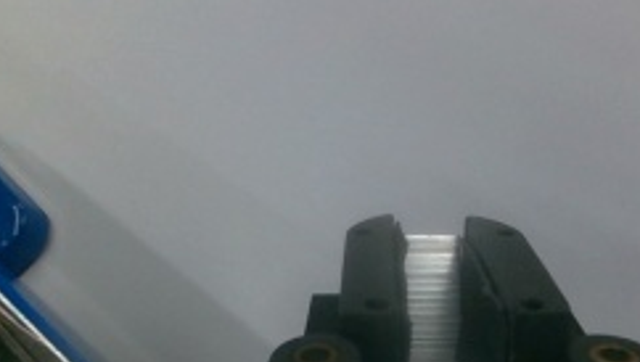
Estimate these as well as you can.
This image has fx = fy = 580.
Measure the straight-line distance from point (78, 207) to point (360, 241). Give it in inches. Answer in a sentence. Measured in 3D, the distance from point (78, 207) to point (360, 241) is 4.1 in.
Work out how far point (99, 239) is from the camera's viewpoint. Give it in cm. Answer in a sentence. Seen from the camera, point (99, 239) lies at a depth of 16.3 cm.
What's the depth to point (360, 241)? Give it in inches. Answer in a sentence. Point (360, 241) lies at roughly 3.8 in from the camera.
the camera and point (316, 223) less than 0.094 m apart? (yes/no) No
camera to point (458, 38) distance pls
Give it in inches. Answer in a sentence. Point (458, 38) has a depth from the camera of 6.9 in.
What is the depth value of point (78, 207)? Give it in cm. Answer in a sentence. Seen from the camera, point (78, 207) lies at a depth of 16.9 cm.
